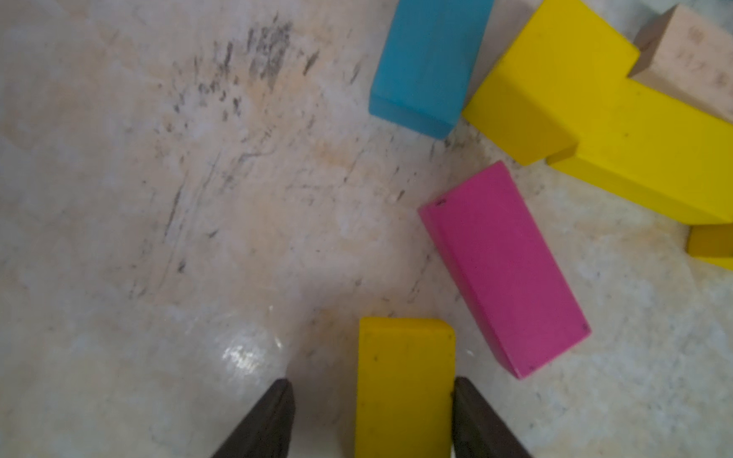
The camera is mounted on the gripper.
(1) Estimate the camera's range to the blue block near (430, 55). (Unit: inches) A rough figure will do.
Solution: 3
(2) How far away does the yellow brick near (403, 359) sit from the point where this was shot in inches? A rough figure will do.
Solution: 3
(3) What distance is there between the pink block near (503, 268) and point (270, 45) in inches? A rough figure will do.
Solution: 4
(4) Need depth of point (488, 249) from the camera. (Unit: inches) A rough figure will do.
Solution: 3
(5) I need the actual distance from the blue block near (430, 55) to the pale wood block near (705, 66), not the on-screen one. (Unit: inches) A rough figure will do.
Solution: 4
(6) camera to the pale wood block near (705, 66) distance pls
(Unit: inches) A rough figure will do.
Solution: 4
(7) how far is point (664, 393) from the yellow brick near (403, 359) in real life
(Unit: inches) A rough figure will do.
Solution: 4
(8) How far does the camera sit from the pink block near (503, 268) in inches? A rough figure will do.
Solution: 3
